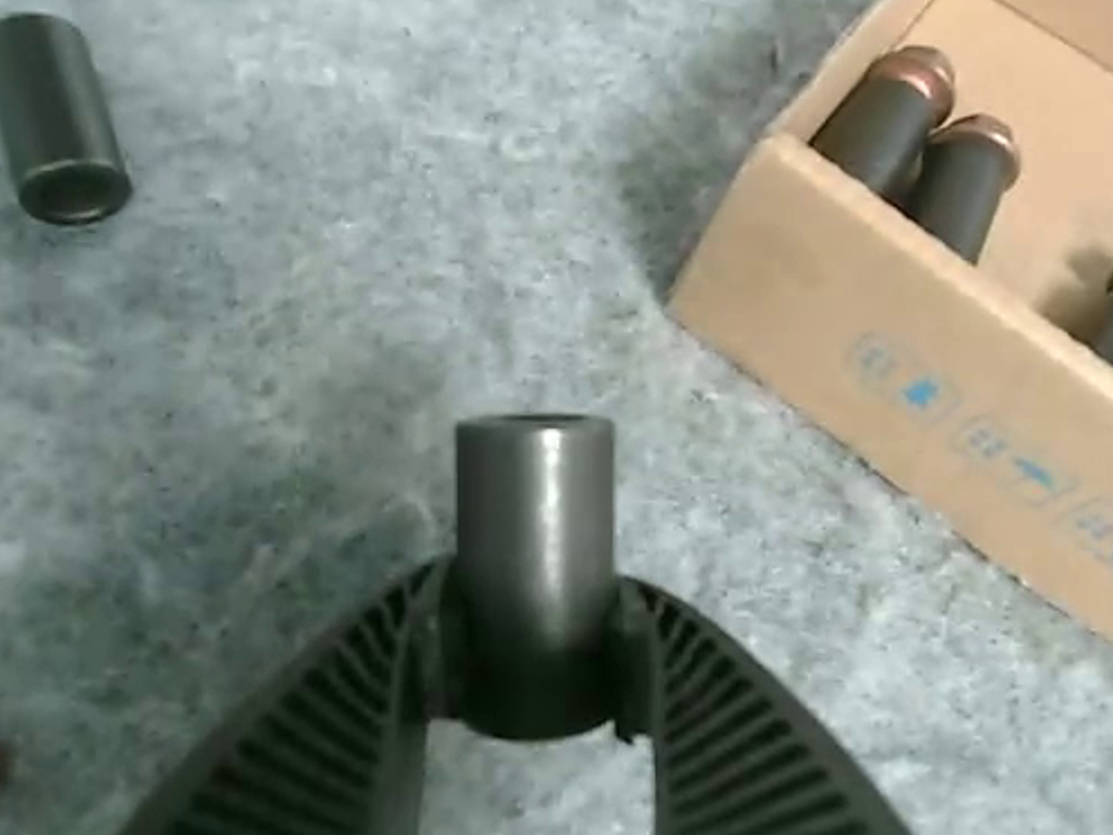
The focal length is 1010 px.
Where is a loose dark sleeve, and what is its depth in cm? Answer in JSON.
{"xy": [57, 117], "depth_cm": 17.0}
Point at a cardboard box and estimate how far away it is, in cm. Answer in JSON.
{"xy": [970, 407], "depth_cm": 16.5}
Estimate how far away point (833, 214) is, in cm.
15.4
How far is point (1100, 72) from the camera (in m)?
0.26
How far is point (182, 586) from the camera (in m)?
0.15
